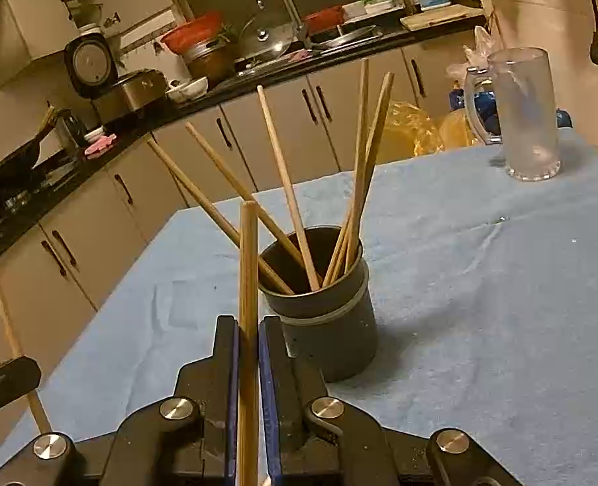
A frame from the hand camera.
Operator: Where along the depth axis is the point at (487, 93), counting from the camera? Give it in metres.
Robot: 0.853 m.
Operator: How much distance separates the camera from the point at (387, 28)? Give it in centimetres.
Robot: 144.2 cm.
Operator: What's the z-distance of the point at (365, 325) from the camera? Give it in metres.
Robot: 0.299 m.
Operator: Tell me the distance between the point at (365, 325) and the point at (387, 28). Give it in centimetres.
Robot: 149.5 cm.
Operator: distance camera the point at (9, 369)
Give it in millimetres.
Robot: 158 mm.
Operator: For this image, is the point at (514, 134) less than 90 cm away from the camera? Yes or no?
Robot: Yes.
